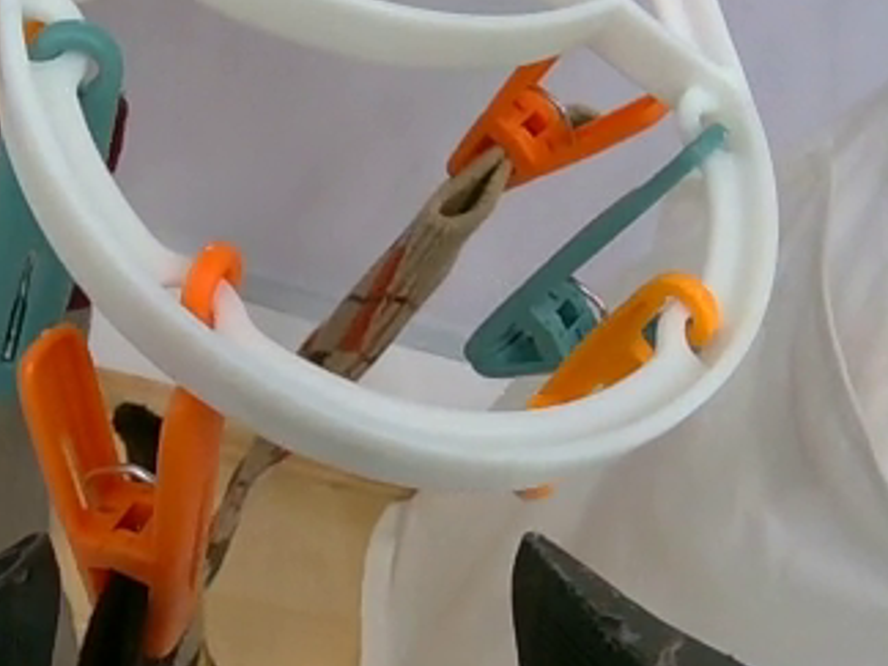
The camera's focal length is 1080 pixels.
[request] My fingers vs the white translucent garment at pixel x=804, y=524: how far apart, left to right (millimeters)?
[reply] From here, 176 millimeters to the right.
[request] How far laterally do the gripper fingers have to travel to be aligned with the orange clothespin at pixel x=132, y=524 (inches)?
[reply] About 0.9 inches to the left.
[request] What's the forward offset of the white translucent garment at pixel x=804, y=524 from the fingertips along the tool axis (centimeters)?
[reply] 12.5 centimeters.
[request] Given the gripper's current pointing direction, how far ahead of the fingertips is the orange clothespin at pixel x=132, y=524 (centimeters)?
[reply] 0.8 centimeters along the approach axis.
